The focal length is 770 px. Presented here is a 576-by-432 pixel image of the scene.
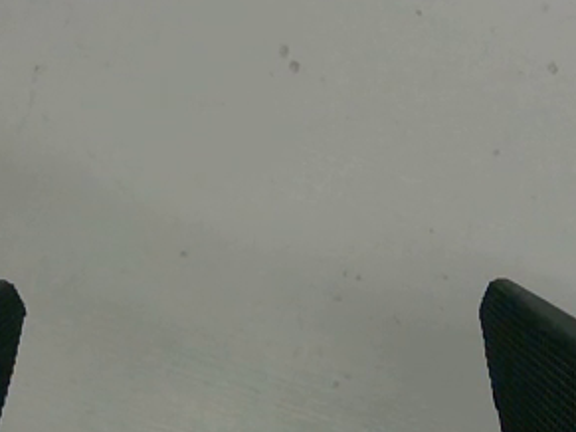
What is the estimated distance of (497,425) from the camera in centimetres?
41.2

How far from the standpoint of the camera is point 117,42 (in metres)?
0.422

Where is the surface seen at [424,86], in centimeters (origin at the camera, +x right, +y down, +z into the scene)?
(8.4, -7.9, 47.3)

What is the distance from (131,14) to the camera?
16.93 inches

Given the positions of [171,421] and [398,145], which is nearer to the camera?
[171,421]

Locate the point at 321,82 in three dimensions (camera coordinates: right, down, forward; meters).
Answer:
(0.020, -0.078, 0.452)

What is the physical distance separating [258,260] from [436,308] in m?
0.103

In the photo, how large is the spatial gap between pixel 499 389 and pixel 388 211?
0.295 meters

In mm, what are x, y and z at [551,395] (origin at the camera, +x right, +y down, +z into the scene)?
(39, 27, 116)

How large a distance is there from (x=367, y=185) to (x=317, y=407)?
127mm

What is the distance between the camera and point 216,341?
0.383 m

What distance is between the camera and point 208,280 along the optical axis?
39.3 centimetres

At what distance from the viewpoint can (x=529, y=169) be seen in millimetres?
475

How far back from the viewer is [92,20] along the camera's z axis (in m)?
0.422

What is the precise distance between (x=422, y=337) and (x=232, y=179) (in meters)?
0.133

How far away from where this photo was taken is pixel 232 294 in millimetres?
394

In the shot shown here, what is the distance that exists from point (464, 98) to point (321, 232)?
136 millimetres

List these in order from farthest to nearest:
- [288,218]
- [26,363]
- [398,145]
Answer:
[398,145]
[288,218]
[26,363]

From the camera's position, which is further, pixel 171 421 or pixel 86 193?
pixel 86 193

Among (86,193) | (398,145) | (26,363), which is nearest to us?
(26,363)

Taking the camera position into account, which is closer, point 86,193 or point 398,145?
point 86,193

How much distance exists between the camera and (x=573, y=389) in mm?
108

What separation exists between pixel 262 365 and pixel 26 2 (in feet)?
0.757
